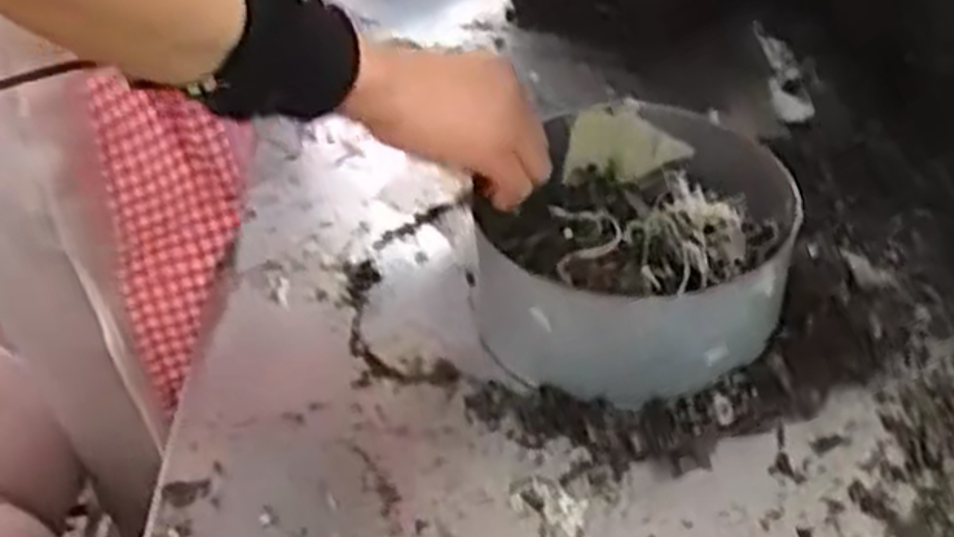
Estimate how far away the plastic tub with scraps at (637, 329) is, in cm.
67.8
